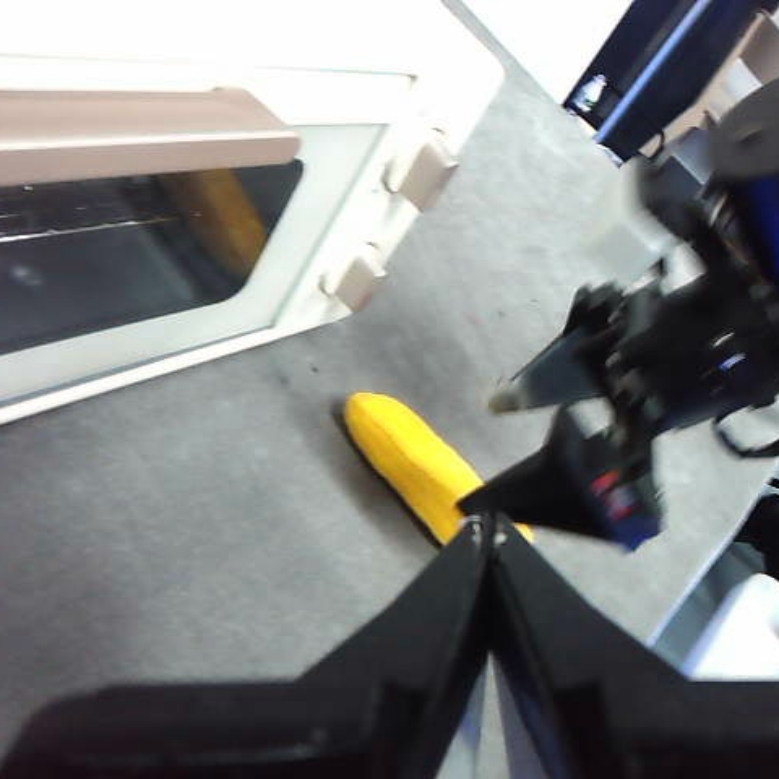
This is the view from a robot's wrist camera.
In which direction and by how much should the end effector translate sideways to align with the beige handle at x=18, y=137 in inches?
left by 4.2
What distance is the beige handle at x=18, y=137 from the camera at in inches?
6.5
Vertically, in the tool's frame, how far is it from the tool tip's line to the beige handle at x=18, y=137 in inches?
up by 2.6
